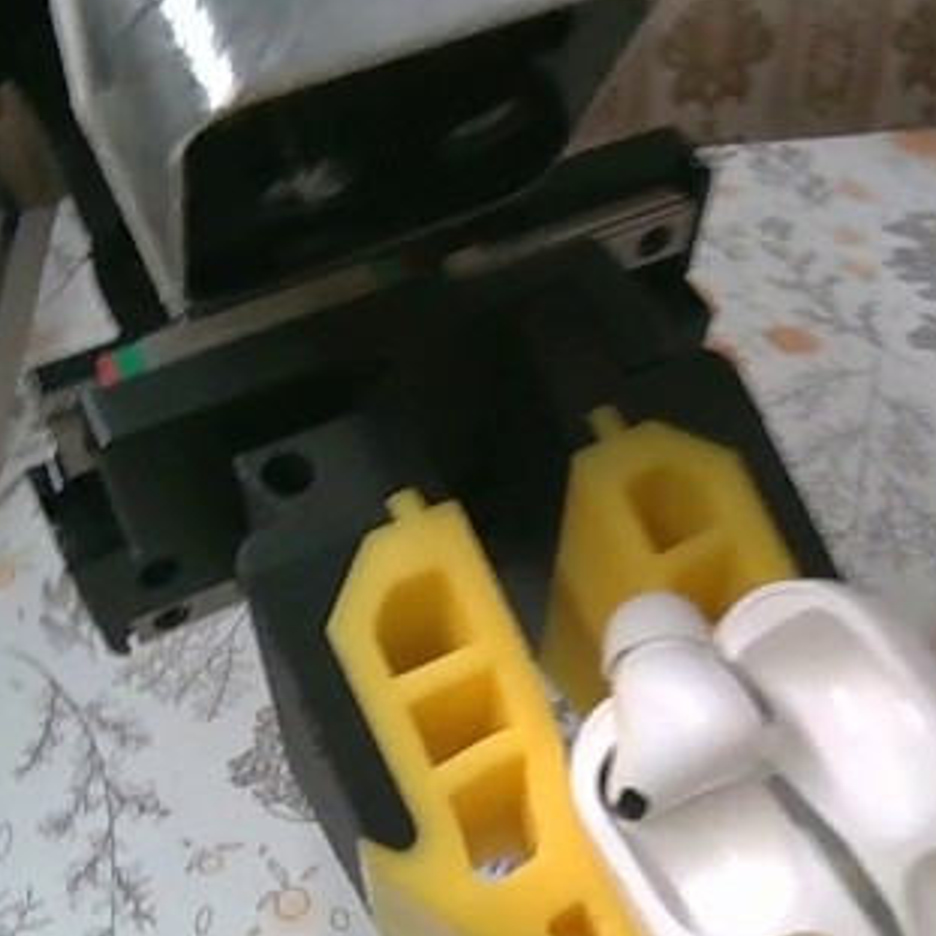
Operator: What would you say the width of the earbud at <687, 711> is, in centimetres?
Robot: 1.4 centimetres
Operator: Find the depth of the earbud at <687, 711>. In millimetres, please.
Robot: 117 millimetres
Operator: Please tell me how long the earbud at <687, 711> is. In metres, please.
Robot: 0.021 metres
